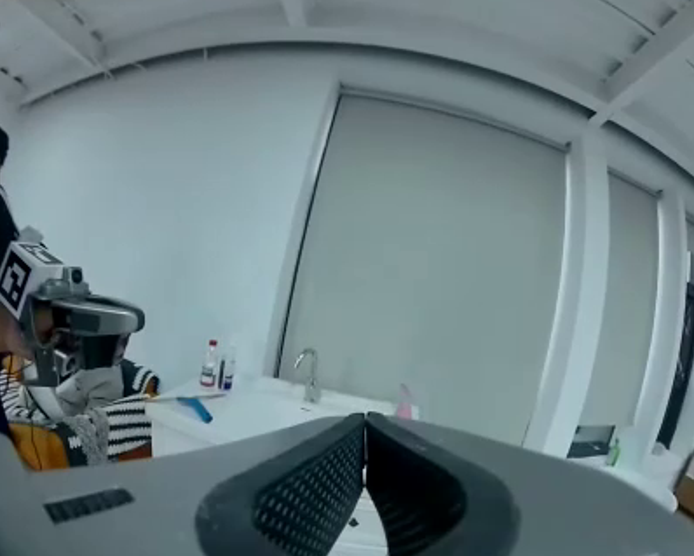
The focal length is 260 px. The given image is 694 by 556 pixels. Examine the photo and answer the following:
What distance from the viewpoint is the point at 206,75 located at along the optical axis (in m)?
1.383

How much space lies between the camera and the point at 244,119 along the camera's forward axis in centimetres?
132.1

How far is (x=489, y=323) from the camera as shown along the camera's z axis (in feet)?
4.305

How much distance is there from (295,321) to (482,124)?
63.97 inches

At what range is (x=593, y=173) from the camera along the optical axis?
1.140 metres

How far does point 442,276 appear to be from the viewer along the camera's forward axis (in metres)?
1.347

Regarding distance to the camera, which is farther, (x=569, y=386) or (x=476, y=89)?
(x=476, y=89)

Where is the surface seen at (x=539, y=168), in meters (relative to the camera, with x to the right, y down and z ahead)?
(1.194, -0.697, 1.334)

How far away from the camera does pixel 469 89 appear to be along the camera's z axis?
1231 mm

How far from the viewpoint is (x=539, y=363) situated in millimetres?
1271

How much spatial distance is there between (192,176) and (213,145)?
0.210 metres

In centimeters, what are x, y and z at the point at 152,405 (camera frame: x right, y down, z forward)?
(-67.0, 42.9, 75.0)

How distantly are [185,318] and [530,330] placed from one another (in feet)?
6.191

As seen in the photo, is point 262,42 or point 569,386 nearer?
point 569,386

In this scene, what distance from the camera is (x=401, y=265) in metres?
1.367

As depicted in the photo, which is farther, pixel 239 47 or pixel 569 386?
pixel 239 47

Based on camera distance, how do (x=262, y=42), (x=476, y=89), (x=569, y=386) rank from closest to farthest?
(x=569, y=386)
(x=476, y=89)
(x=262, y=42)

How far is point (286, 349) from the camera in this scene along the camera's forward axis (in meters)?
1.392

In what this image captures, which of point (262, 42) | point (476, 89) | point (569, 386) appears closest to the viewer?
point (569, 386)

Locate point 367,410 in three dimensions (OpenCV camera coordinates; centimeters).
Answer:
(8.4, 60.2, 112.0)

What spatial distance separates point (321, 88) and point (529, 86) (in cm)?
125.2

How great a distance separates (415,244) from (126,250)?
5.506ft

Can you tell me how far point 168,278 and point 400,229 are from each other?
127.4cm
